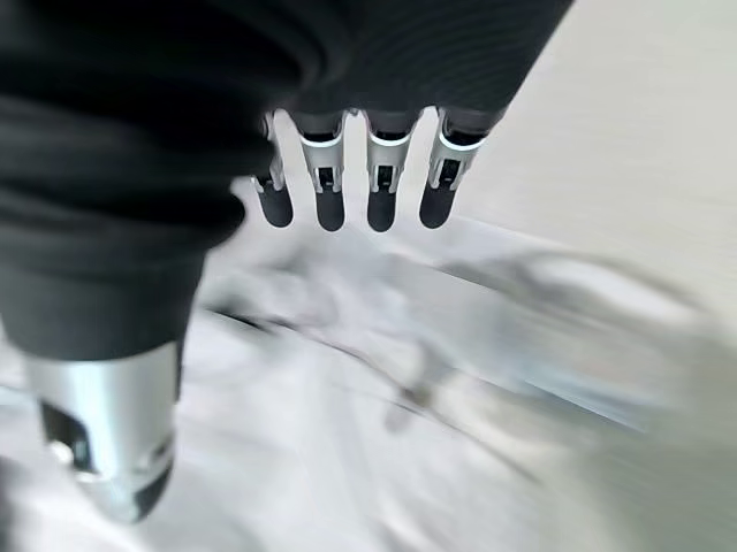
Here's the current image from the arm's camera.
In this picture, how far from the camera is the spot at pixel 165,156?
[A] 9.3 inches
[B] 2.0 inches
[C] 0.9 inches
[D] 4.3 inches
B
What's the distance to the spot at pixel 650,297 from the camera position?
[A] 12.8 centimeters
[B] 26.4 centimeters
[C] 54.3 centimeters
B
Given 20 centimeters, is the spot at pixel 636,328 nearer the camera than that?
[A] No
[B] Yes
A
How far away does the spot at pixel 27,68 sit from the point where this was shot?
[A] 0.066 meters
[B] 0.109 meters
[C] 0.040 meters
C
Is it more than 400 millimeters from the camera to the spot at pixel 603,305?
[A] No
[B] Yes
A
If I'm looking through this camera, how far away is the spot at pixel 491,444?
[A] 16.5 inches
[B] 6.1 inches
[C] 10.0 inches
C
